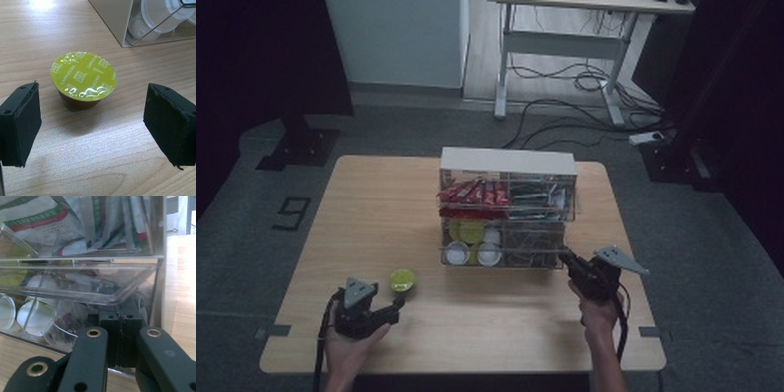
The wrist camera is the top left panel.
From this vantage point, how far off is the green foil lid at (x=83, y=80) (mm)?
Around 136 mm.

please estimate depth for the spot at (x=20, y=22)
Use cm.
It's 22.1 cm away.

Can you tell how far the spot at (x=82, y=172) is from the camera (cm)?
Close to 13.2 cm.

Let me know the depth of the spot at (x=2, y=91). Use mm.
Approximately 157 mm.

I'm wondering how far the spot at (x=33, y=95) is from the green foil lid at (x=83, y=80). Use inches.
Estimated: 2.0 in.

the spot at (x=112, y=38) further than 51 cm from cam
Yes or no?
no

